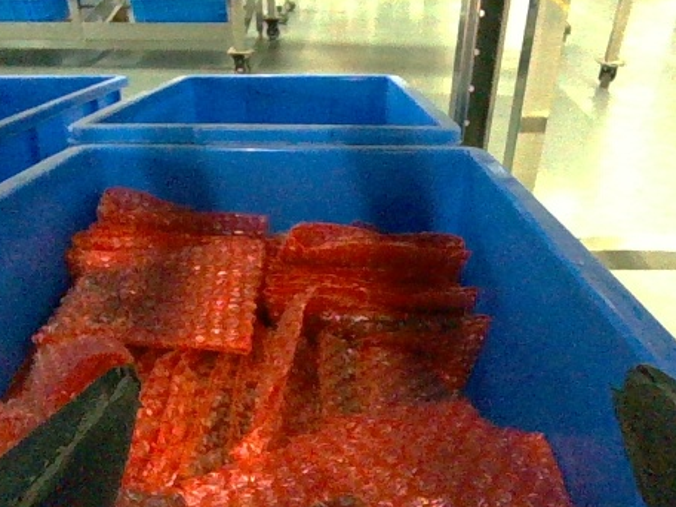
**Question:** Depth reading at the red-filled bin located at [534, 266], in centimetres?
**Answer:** From where the picture was taken, the red-filled bin located at [534, 266] is about 32.6 centimeters away.

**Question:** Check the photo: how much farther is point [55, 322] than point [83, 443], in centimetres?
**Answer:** Along the optical axis, point [55, 322] lies beyond point [83, 443] by 29.9 centimeters.

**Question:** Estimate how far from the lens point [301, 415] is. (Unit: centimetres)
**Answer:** The camera is separated from point [301, 415] by 30.5 centimeters.

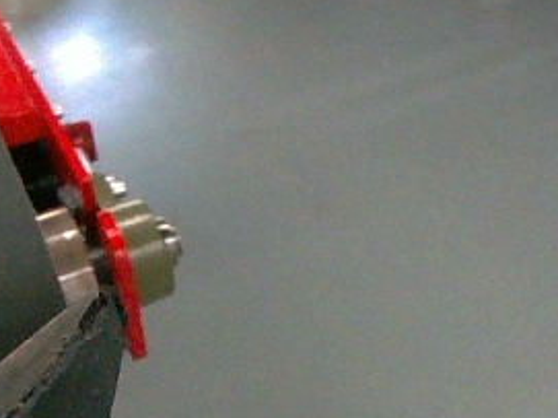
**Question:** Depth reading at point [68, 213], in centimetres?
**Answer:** From where the picture was taken, point [68, 213] is about 52.2 centimeters away.

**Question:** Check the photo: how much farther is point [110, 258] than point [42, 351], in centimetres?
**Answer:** Along the optical axis, point [110, 258] lies beyond point [42, 351] by 39.6 centimeters.

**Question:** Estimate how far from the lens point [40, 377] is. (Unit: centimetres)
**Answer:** The camera is separated from point [40, 377] by 8.7 centimeters.

